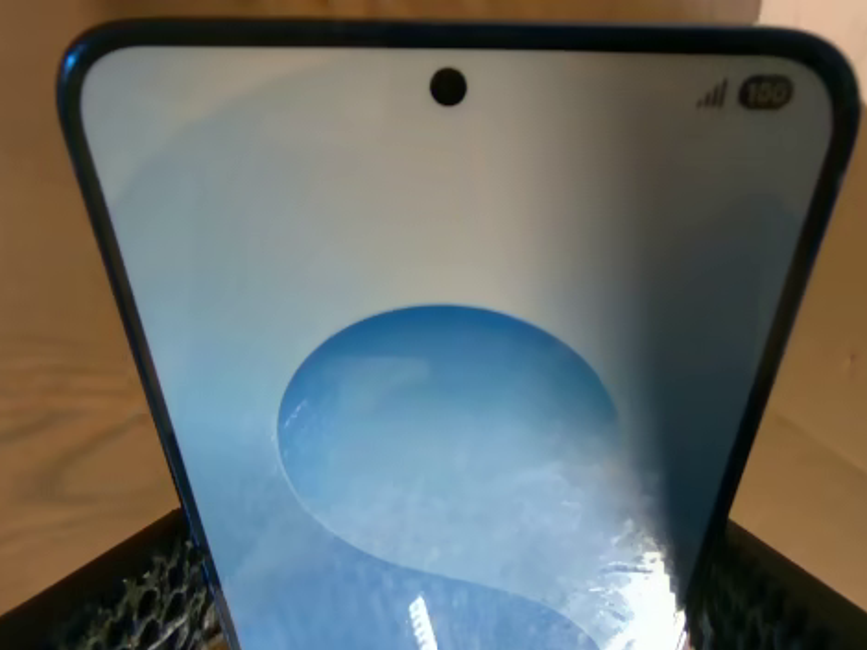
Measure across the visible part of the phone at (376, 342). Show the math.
True size: about 7.8 cm
Endpoints: (131, 342), (783, 342)
Size in pixels = 783 - 131 = 652 px
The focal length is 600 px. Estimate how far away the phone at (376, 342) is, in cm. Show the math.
Depth = focal length * true size / size in pixels = 600 * 7.8 / 652 = 7.2 cm
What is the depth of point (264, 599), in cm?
9.1
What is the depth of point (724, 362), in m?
0.07
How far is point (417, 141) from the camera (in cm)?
6.2
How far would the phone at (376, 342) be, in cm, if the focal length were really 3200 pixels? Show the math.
Depth = focal length * true size / size in pixels = 3200 * 7.8 / 652 = 38.3 cm
